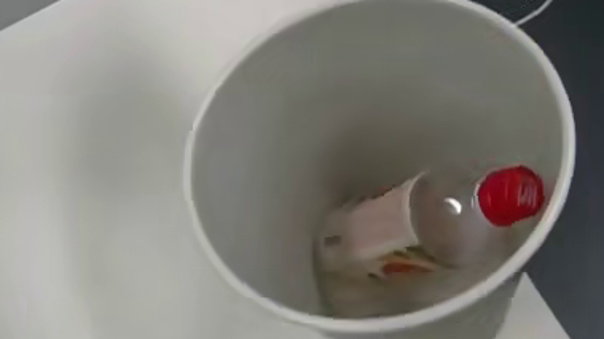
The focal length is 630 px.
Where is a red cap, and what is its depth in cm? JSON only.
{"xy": [505, 198], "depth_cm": 35.2}
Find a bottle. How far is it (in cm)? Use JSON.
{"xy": [429, 236], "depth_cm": 40.5}
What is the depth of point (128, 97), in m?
0.70
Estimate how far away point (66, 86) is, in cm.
72.8
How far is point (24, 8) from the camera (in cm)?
170.2
